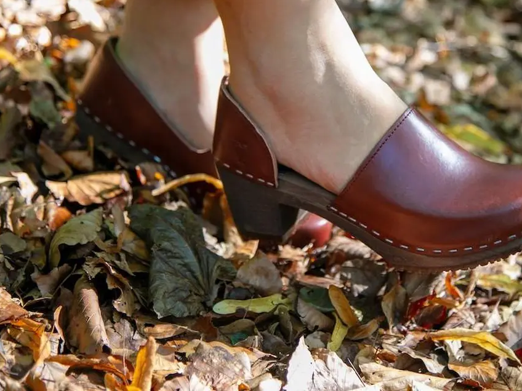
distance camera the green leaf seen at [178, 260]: 88 cm
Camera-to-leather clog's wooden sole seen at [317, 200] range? 89 cm
